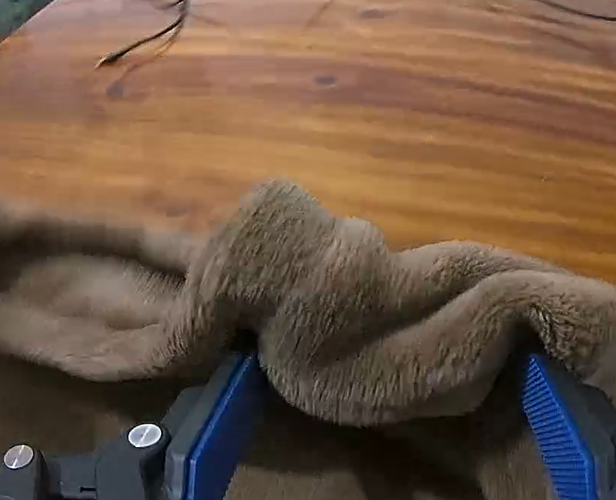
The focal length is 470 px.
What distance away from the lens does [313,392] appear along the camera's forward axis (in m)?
0.11

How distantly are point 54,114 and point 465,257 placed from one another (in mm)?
357

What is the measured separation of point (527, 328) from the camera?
0.330ft

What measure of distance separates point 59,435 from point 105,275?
0.07m

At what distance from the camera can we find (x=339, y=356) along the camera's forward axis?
11.1 centimetres

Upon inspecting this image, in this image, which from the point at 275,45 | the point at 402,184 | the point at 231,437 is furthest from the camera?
the point at 275,45

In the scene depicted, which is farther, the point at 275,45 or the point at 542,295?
the point at 275,45

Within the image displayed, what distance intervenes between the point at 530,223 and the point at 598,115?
0.12 meters

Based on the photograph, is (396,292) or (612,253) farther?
(612,253)

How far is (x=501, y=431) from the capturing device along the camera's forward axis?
0.12 m

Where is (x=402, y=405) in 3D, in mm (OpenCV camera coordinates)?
(22, 38, 108)

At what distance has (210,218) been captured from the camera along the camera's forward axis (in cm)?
24.4

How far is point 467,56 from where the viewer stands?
313mm

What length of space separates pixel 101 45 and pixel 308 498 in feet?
1.43

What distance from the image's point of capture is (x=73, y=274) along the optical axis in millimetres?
194

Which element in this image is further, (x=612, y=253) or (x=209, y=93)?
(x=209, y=93)

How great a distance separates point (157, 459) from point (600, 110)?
0.32 m

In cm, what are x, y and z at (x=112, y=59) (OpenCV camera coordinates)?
(-18.7, -16.9, 37.8)

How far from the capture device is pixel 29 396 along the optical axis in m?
0.18

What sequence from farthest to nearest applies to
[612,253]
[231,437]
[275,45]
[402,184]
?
[275,45], [402,184], [612,253], [231,437]

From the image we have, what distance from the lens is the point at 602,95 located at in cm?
27.4

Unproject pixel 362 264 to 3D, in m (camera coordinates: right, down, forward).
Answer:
(0.013, 0.003, 0.109)

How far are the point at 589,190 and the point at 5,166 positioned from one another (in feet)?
1.33
